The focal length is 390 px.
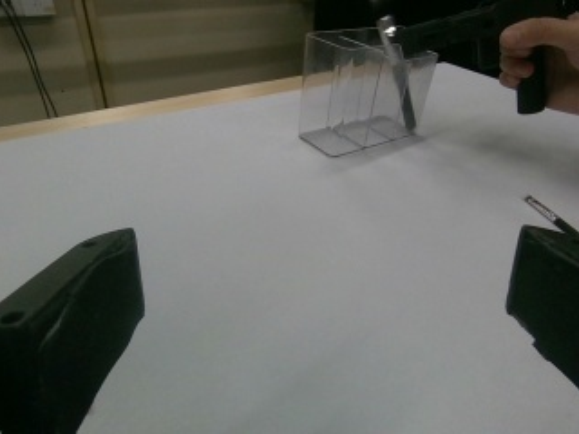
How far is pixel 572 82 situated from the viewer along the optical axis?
36.9cm

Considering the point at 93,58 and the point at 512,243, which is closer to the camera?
the point at 512,243

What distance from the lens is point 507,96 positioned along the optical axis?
0.562 m

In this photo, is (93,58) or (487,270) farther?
(93,58)

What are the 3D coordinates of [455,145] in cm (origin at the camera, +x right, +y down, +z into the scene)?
(17.6, -7.6, 41.8)

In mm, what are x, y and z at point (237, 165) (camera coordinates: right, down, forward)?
(-46, -46, 352)

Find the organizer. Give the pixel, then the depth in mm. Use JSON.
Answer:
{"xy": [364, 93], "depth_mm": 351}

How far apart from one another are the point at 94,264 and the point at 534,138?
503 millimetres

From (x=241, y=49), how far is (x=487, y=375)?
5.450ft

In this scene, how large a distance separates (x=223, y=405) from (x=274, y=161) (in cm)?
23.1

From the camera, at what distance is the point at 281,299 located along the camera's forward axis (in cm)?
23.0

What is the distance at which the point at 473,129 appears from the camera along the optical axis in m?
0.457

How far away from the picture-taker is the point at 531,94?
381 mm

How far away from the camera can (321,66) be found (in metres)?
0.345

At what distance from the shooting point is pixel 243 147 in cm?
38.2

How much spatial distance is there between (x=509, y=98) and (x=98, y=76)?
1.289 m

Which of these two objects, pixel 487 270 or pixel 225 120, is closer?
pixel 487 270

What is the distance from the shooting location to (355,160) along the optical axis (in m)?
0.376
